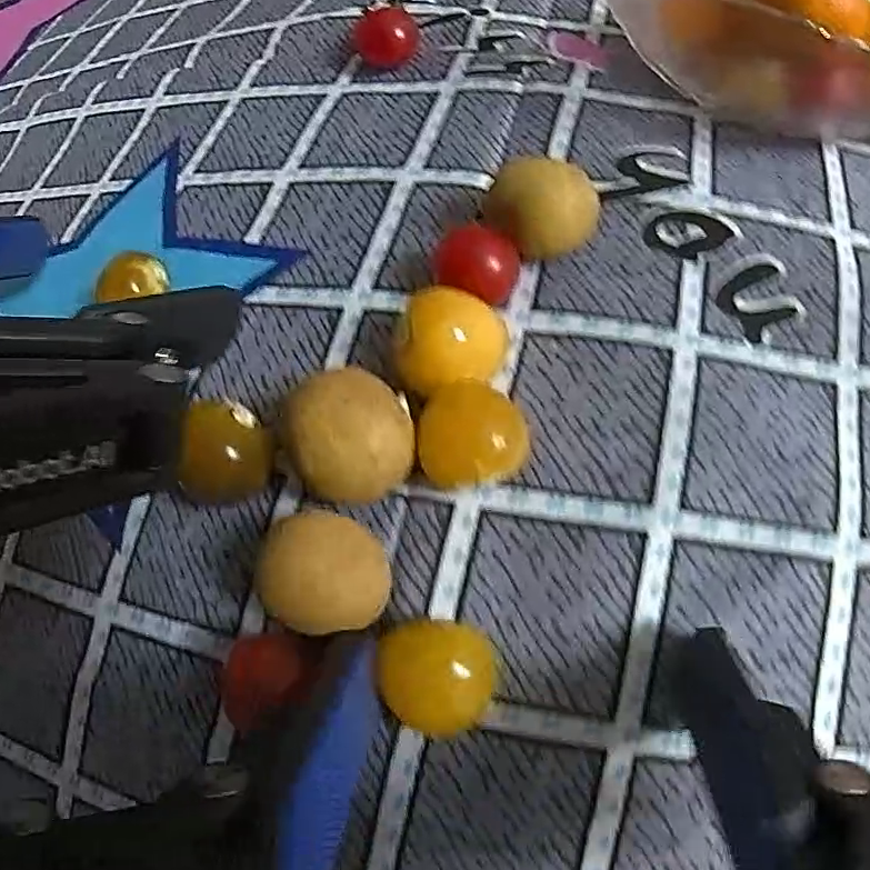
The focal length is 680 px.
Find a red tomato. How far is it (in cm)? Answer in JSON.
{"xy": [479, 260], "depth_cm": 14.1}
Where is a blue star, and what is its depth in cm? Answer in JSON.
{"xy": [140, 220], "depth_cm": 17.6}
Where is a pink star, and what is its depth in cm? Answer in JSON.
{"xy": [41, 5], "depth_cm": 27.0}
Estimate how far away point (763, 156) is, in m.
0.171
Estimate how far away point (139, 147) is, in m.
0.191
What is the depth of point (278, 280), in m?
0.162
